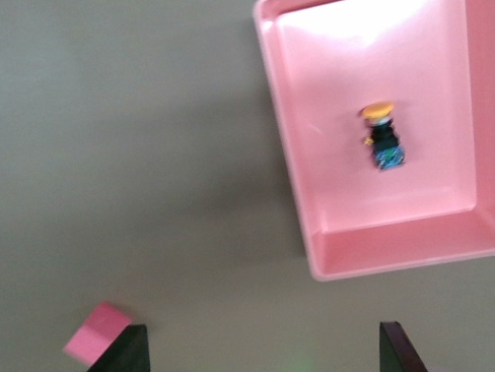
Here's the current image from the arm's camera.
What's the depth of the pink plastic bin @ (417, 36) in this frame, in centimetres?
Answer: 46.5cm from the camera.
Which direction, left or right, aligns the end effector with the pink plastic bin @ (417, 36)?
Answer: From what I can see, right.
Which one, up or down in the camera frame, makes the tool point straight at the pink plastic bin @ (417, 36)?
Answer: Move up in the image.
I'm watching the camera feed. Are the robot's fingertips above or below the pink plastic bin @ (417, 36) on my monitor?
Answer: In the photo, the robot's fingertips are below the pink plastic bin @ (417, 36).
